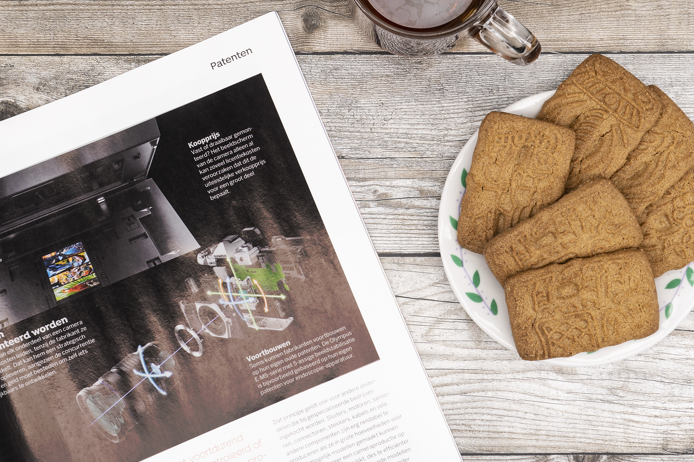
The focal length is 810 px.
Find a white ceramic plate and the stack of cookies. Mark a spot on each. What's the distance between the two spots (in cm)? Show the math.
White ceramic plate: at (490, 289), depth ≈ 38.5 cm
Stack of cookies: at (592, 210), depth ≈ 35.9 cm
Gap across the image ≈ 5.6 cm
Depth gap = 38.5 - 35.9 = 2.6 cm
Distance = √(gap across the image² + depth gap²) = √(5.6² + 2.6²) = 6.2 cm
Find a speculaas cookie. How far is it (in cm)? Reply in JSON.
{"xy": [582, 304], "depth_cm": 36.1}
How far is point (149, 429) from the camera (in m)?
0.391
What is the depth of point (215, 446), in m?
0.392
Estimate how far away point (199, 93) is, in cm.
39.7
